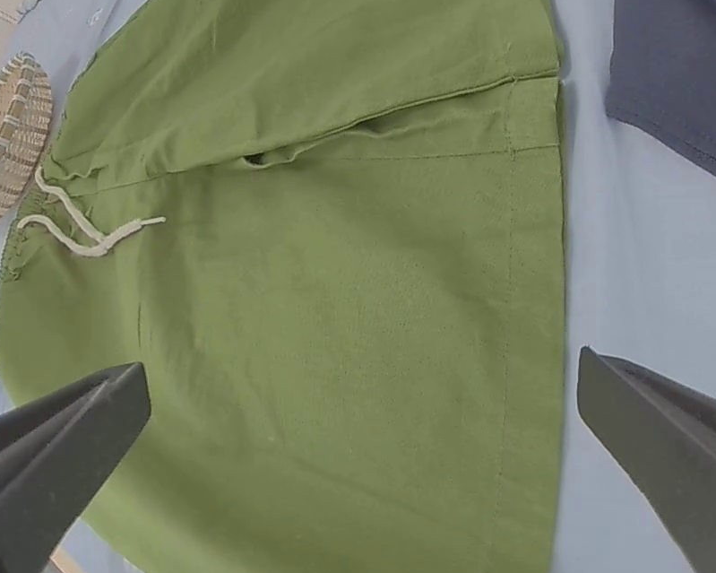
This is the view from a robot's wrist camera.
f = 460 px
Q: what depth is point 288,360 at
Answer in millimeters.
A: It's roughly 232 millimeters from the lens.
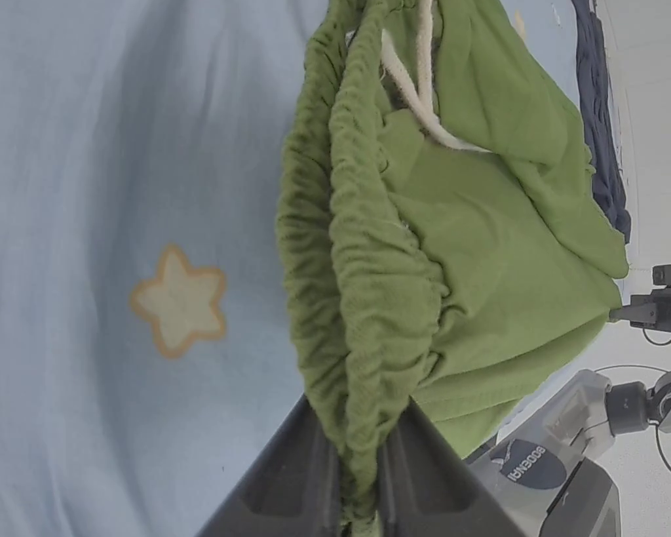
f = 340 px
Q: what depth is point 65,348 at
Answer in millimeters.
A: It's roughly 90 millimeters from the lens.
